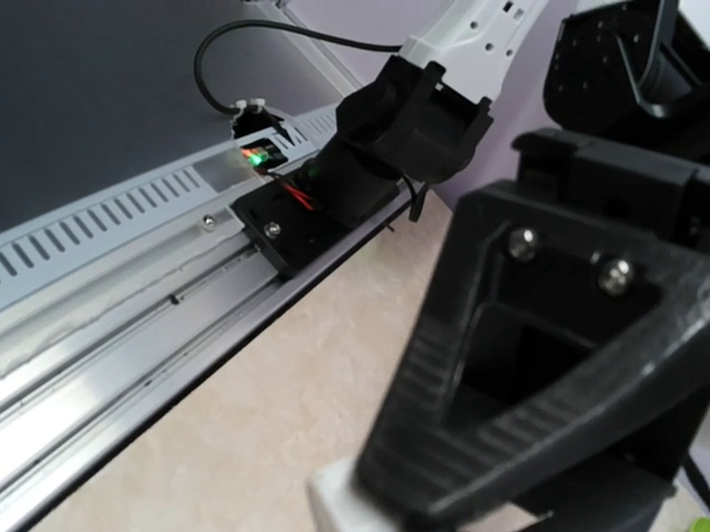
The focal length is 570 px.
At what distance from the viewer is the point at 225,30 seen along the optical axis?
45.5 centimetres

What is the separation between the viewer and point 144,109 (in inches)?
15.91

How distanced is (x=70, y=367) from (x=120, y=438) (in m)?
0.044

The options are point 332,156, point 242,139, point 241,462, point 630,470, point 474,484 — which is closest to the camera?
point 474,484

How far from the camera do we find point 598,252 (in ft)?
0.346

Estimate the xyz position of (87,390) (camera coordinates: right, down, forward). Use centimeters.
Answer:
(-13.2, 6.2, 26.6)

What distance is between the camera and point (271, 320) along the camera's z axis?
1.234ft

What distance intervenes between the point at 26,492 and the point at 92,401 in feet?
0.186

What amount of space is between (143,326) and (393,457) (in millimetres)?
259

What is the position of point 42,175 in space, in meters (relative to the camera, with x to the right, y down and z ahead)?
(-0.187, -0.055, 0.317)

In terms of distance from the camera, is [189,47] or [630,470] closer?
[630,470]

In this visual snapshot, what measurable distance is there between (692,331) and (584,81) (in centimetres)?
16.2

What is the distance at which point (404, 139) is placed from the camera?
14.51 inches

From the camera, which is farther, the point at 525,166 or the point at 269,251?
the point at 269,251

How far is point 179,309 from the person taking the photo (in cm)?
32.9

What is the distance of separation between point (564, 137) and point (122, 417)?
24.4 centimetres

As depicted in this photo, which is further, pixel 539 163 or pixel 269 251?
pixel 269 251

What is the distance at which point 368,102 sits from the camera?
38.2 centimetres

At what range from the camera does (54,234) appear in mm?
302

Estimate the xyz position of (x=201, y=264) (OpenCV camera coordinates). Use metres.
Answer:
(-0.095, -0.001, 0.358)

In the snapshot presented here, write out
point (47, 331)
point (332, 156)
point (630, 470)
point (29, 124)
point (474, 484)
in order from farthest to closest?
point (332, 156), point (29, 124), point (47, 331), point (630, 470), point (474, 484)

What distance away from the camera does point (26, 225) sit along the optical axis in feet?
0.960

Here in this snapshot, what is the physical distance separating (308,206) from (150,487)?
0.246 metres
